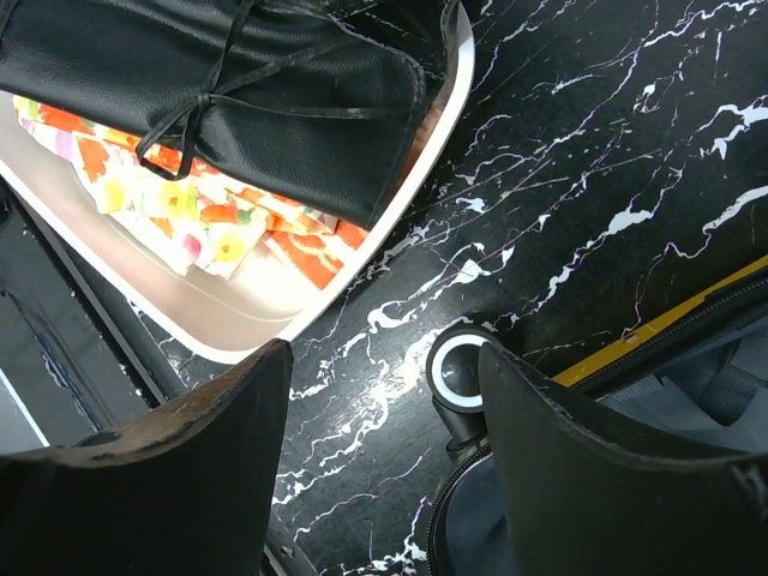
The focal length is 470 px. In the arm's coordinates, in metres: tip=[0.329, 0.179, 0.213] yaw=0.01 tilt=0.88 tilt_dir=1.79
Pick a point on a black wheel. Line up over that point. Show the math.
Black wheel: at (451, 359)
Going straight down, the gripper lands at: (456, 314)
Offset right in the picture ≈ 0.002 m
Offset up in the picture ≈ -0.025 m
Picture right, in the arm's axes = (cos(yaw), sin(yaw)) = (cos(0.01), sin(0.01)) = (1.000, 0.010)
Picture up, in the arm's axes = (-sin(yaw), cos(yaw)) = (-0.010, 1.000)
Move = offset right × picture right + offset up × picture up = 0.002 × (1.000, 0.010) + (-0.025) × (-0.010, 1.000) = (0.002, -0.025) m
New position = tip + move = (0.329, 0.179) + (0.002, -0.025) = (0.331, 0.154) m
Distance to move = √(0.002² + (-0.025)²) = 0.025 m
Lined up to begin with (within 0.02 m)? 0.025 ≥ 0.02, so no
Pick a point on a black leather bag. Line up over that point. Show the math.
Black leather bag: at (305, 96)
Going straight down, the gripper lands at: (456, 314)
Offset right in the picture ≈ -0.073 m
Offset up in the picture ≈ 0.130 m
Picture right, in the arm's axes = (cos(yaw), sin(yaw)) = (cos(0.01), sin(0.01)) = (1.000, 0.010)
Picture up, in the arm's axes = (-sin(yaw), cos(yaw)) = (-0.010, 1.000)
Move = offset right × picture right + offset up × picture up = -0.073 × (1.000, 0.010) + 0.130 × (-0.010, 1.000) = (-0.074, 0.129) m
New position = tip + move = (0.329, 0.179) + (-0.074, 0.129) = (0.255, 0.308) m
Distance to move = √((-0.074)² + 0.129²) = 0.149 m
Lined up to begin with (within 0.02 m)? 0.149 ≥ 0.02, so no
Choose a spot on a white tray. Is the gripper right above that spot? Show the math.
White tray: at (220, 318)
Going straight down, the gripper lands at: (456, 314)
Offset right in the picture ≈ -0.168 m
Offset up in the picture ≈ 0.000 m
Picture right, in the arm's axes = (cos(yaw), sin(yaw)) = (cos(0.01), sin(0.01)) = (1.000, 0.010)
Picture up, in the arm's axes = (-sin(yaw), cos(yaw)) = (-0.010, 1.000)
Move = offset right × picture right + offset up × picture up = -0.168 × (1.000, 0.010) + 0.000 × (-0.010, 1.000) = (-0.168, -0.002) m
New position = tip + move = (0.329, 0.179) + (-0.168, -0.002) = (0.161, 0.177) m
Distance to move = √((-0.168)² + (-0.002)²) = 0.168 m
Lined up (within 0.02 m)? 0.168 ≥ 0.02, so no
